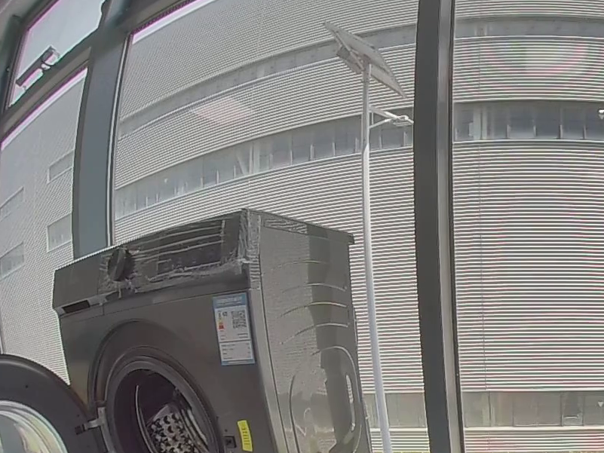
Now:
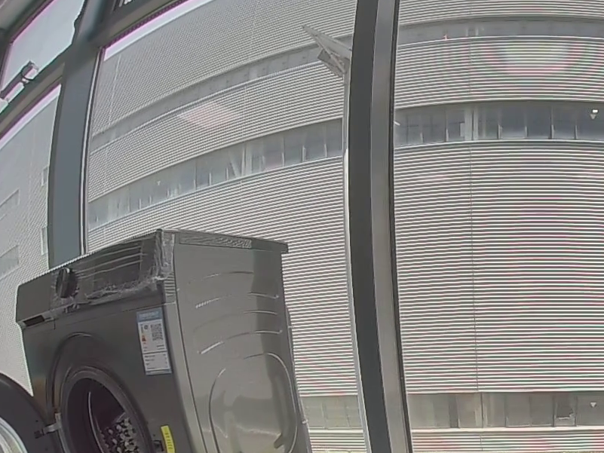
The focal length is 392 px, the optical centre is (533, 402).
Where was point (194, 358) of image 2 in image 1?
[276, 348]
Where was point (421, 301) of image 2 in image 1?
[481, 298]
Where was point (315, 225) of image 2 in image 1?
[371, 218]
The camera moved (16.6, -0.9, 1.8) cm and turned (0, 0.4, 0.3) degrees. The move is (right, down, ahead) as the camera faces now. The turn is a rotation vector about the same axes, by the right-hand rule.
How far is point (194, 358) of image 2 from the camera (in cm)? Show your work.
In image 1: (276, 348)
Lens distortion: too large to triangulate
Depth ≈ 54.9 cm
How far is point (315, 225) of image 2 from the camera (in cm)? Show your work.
In image 1: (371, 218)
Lens distortion: too large to triangulate
Depth ≈ 102.5 cm
